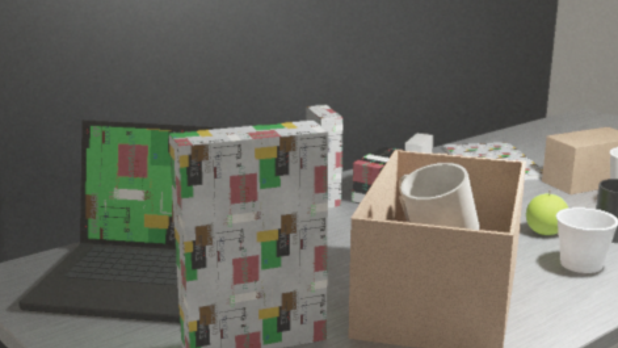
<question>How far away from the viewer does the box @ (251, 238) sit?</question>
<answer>41.3 inches</answer>
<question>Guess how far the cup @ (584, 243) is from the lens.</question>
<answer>51.2 inches</answer>
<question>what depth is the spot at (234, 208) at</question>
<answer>40.5 inches</answer>
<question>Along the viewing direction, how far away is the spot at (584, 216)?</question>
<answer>54.0 inches</answer>
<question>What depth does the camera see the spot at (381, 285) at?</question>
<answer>43.2 inches</answer>
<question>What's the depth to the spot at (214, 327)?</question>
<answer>42.1 inches</answer>
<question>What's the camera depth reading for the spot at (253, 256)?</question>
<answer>41.6 inches</answer>
